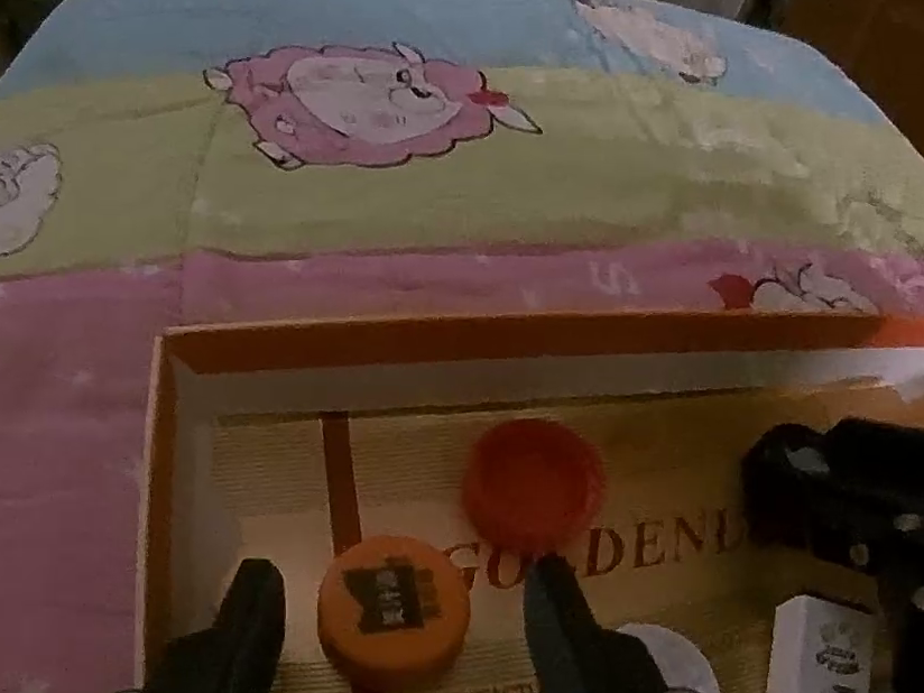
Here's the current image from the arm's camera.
To grasp the orange cap located at column 389, row 598, what opening width is needed (cm)? Answer: 2.8
Any idea how wide the red cap located at column 532, row 487 is (cm)? Answer: 3.1
Distance of the shallow orange-rimmed box located at column 295, row 442 from the lens (cm)? Answer: 15.9
